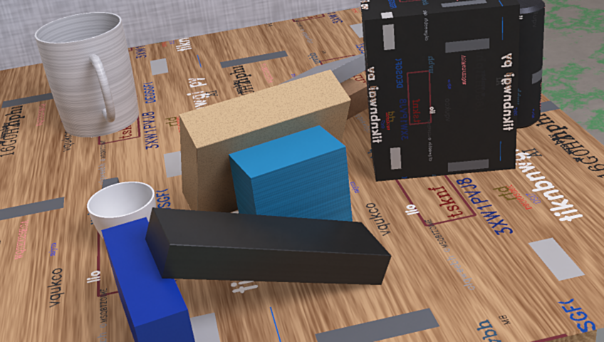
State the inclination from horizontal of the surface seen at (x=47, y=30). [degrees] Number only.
90
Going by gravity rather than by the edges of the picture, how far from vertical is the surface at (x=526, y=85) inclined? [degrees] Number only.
0
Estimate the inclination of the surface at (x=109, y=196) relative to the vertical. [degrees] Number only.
6
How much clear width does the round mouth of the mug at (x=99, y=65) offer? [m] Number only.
0.096
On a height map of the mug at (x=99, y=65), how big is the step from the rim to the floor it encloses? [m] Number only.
0.112
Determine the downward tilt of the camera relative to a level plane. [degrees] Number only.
30
